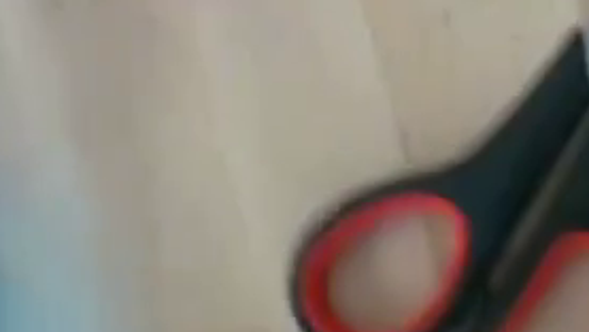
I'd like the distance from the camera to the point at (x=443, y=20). 0.158 m
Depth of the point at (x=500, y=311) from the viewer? 0.146 m
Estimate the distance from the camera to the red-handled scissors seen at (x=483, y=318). 0.147 m
